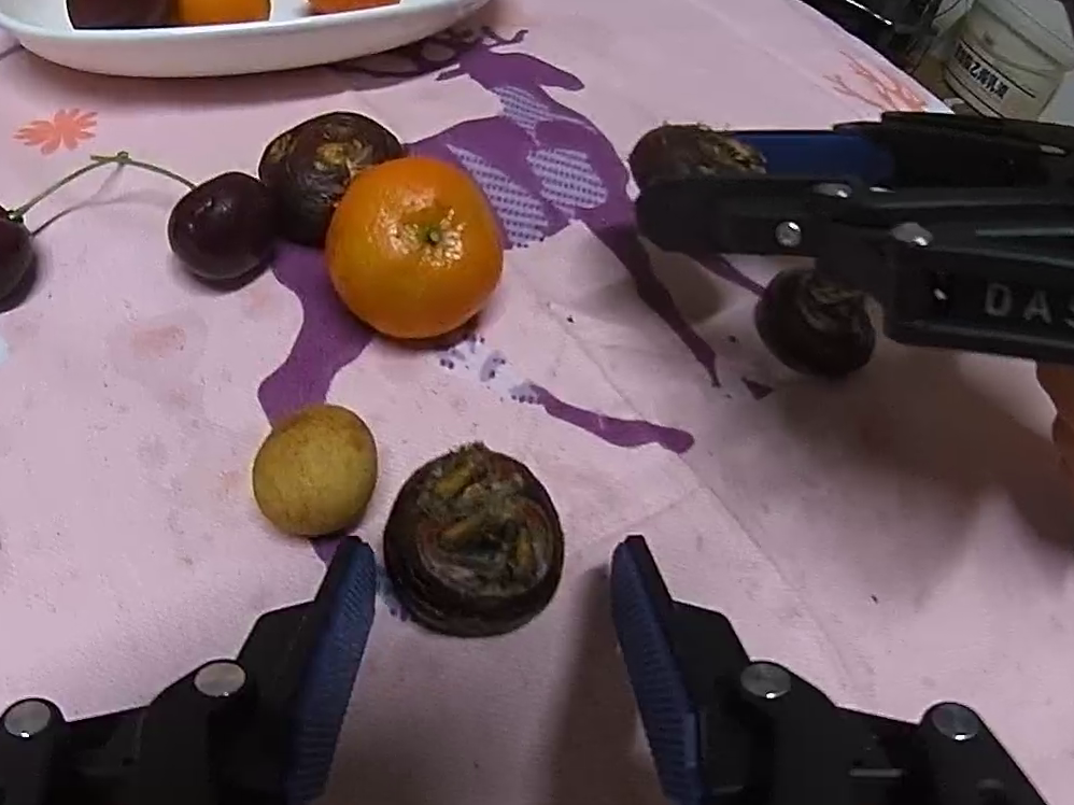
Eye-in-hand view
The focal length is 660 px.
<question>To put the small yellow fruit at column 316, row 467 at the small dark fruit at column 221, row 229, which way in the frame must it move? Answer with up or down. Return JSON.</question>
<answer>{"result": "up"}</answer>
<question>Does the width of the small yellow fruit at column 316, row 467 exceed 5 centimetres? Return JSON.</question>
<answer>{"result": false}</answer>
